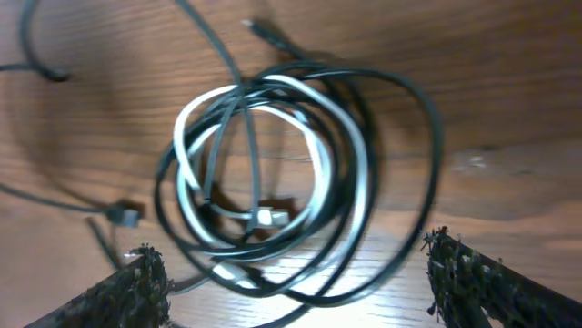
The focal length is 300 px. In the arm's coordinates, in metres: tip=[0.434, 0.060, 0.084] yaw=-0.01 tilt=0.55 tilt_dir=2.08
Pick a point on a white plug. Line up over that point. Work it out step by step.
White plug: at (268, 217)
Spot straight below the gripper: (331, 226)
Error right in the picture: about -0.039 m
Error up in the picture: about 0.004 m
Picture right, in the arm's axes = (cos(yaw), sin(yaw)) = (cos(-0.01), sin(-0.01)) = (1.000, -0.010)
Picture up, in the arm's axes = (-sin(yaw), cos(yaw)) = (0.010, 1.000)
Move = error right * picture right + error up * picture up = -0.039 * (1.000, -0.010) + 0.004 * (0.010, 1.000) = (-0.039, 0.004) m
Target = tip + move = (0.434, 0.060) + (-0.039, 0.004) = (0.395, 0.064) m
Distance to move = sqrt((-0.039)^2 + 0.004^2) = 0.039 m
Lined up already (within 0.02 m)? 0.039 >= 0.02, so no
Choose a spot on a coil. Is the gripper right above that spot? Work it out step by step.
Coil: at (272, 182)
Spot straight below the gripper: (331, 226)
Error right in the picture: about -0.038 m
Error up in the picture: about 0.026 m
Picture right, in the arm's axes = (cos(yaw), sin(yaw)) = (cos(-0.01), sin(-0.01)) = (1.000, -0.010)
Picture up, in the arm's axes = (-sin(yaw), cos(yaw)) = (0.010, 1.000)
Move = error right * picture right + error up * picture up = -0.038 * (1.000, -0.010) + 0.026 * (0.010, 1.000) = (-0.038, 0.026) m
Target = tip + move = (0.434, 0.060) + (-0.038, 0.026) = (0.396, 0.086) m
Distance to move = sqrt((-0.038)^2 + 0.026^2) = 0.046 m
Lined up (within 0.02 m)? 0.046 >= 0.02, so no
